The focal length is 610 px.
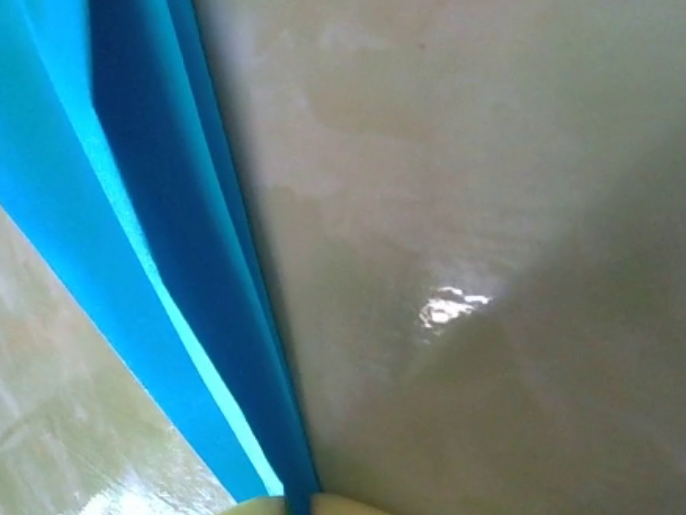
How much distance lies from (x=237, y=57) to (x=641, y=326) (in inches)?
2.16

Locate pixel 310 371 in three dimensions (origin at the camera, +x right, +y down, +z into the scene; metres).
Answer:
(-0.005, 0.016, 0.085)

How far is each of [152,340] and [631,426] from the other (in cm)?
8.2

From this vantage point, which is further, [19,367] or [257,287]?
[19,367]

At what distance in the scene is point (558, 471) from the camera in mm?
64

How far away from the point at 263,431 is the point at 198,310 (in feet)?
0.069

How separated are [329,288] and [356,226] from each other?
10mm

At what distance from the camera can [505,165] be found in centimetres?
5.8

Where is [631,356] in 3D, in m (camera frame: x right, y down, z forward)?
(0.025, 0.009, 0.056)

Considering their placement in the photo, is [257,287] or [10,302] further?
[10,302]

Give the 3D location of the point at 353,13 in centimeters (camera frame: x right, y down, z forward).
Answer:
(0.1, -2.5, 6.4)

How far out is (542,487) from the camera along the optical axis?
0.065 meters

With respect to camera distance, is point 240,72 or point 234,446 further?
point 234,446

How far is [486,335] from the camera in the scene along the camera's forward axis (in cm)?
6.5

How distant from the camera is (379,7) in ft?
0.204

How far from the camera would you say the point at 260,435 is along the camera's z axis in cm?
9.1

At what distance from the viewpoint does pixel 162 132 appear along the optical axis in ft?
0.281

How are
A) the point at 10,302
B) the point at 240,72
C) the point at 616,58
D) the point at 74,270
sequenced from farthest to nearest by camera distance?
the point at 10,302 → the point at 74,270 → the point at 240,72 → the point at 616,58

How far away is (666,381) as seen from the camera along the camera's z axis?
0.054m

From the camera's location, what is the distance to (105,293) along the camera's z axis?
4.62 inches

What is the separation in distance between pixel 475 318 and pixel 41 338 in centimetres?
13.1

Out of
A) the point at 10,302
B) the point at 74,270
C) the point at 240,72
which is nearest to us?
the point at 240,72

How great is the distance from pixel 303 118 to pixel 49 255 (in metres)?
0.085
